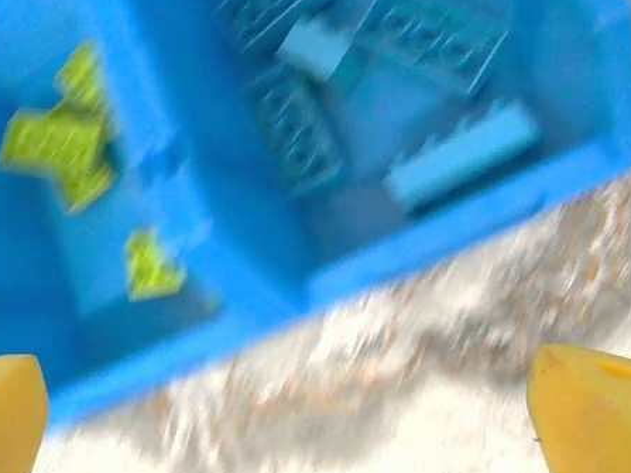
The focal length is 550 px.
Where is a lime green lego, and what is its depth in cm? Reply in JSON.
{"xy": [44, 144], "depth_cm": 33.3}
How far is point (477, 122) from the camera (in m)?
0.239
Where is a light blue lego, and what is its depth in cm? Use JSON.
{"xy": [483, 144], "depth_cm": 23.3}
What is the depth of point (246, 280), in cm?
20.3
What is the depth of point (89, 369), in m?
0.314
